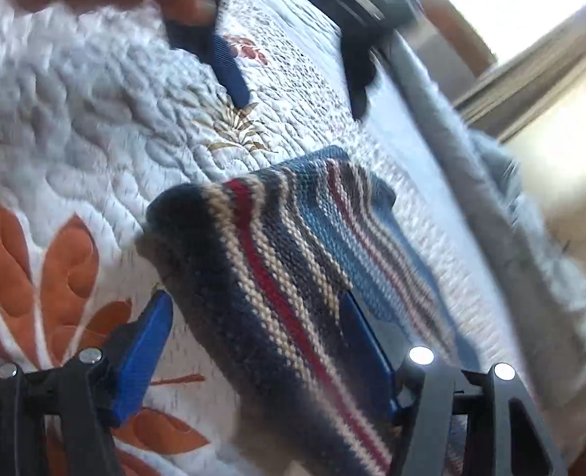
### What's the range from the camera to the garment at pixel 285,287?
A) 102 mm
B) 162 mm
B) 162 mm

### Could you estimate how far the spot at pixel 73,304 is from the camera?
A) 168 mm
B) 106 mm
B) 106 mm

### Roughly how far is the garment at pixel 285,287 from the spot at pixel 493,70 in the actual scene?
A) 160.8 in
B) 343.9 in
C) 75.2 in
C) 75.2 in

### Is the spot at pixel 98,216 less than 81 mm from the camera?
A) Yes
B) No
B) No

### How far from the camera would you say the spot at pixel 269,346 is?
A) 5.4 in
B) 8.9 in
A) 5.4 in

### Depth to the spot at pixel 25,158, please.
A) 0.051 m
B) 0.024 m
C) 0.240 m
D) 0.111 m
D) 0.111 m

